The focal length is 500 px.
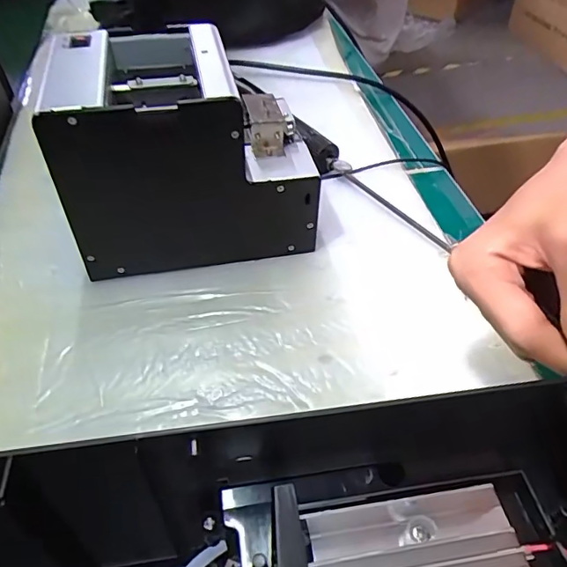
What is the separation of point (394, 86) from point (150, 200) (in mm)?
2201

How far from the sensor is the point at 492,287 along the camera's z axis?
0.21 metres

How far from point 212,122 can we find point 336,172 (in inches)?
7.52

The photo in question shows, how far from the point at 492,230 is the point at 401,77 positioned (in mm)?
2339

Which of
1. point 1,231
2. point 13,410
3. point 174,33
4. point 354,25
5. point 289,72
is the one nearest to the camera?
point 13,410

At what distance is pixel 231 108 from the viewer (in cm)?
30.9

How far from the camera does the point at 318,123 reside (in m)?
0.66

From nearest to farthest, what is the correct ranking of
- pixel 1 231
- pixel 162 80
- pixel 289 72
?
1. pixel 162 80
2. pixel 1 231
3. pixel 289 72

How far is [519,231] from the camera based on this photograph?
0.21 metres

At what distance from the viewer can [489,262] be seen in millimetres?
217

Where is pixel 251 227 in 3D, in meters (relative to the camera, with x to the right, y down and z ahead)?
(-0.025, -0.043, 0.384)

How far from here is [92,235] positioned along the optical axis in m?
0.36

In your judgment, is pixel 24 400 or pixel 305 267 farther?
pixel 305 267

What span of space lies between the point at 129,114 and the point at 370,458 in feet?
0.78

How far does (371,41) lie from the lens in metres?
1.20

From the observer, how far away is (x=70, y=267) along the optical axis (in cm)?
40.0

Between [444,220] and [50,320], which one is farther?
[444,220]

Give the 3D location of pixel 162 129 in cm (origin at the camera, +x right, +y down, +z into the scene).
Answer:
(-7.6, -9.6, 31.2)

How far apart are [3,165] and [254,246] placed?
294mm

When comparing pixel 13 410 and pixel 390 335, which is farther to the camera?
pixel 390 335

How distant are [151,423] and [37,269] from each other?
0.17 m

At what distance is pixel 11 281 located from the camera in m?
0.39

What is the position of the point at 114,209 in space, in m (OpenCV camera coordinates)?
(-0.117, -0.051, 0.348)
